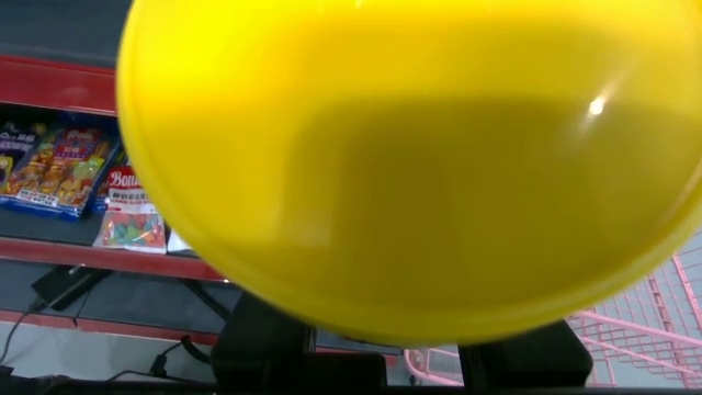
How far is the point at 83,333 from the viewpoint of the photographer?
102.1 centimetres

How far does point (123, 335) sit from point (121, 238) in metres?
0.515

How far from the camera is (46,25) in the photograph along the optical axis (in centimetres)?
32.5

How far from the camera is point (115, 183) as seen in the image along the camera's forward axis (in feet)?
2.222

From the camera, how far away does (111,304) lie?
98.4cm

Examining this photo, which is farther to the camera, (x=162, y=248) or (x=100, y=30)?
(x=162, y=248)

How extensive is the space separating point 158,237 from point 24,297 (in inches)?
24.35

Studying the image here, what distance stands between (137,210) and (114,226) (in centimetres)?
4.9

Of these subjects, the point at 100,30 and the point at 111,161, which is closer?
the point at 100,30

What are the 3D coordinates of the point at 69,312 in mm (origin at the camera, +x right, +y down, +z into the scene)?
(-742, 298, 968)

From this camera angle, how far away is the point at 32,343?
998 mm

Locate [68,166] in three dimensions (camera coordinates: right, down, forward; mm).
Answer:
(-536, -68, 695)

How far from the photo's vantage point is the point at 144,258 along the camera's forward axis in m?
0.659

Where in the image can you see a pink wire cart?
(658, 351)

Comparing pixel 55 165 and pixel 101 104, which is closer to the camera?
pixel 101 104

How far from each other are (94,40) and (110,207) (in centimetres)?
43.6

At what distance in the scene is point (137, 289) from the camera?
39.58 inches

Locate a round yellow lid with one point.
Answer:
(417, 154)

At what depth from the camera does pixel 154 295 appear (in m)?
1.001
